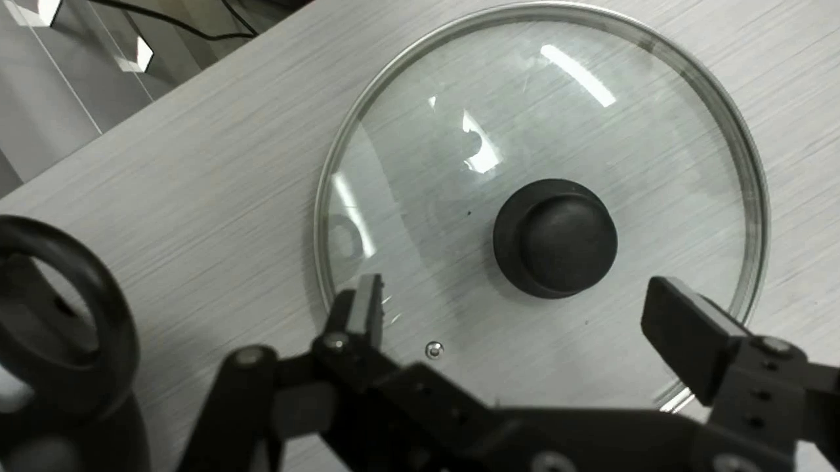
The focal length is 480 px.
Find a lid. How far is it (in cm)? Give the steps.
Position in the image: (543, 177)
Edges: (317, 196), (767, 211)
Apparent size = sqrt((767 - 317)^2 + (211 - 196)^2) = 450 px
Actual size: about 25.9 cm
Depth = focal length * actual size / apparent size = 480 * 25.9 / 450 = 27.6 cm
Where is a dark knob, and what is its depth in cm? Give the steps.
Position in the image: (555, 236)
Edges: (499, 264), (607, 213)
Apparent size = sqrt((607 - 499)^2 + (264 - 213)^2) = 119 px
Actual size: about 6.1 cm
Depth = focal length * actual size / apparent size = 480 * 6.1 / 119 = 24.6 cm
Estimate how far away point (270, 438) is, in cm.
9.1
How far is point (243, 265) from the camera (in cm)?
28.4
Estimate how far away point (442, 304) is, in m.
0.284
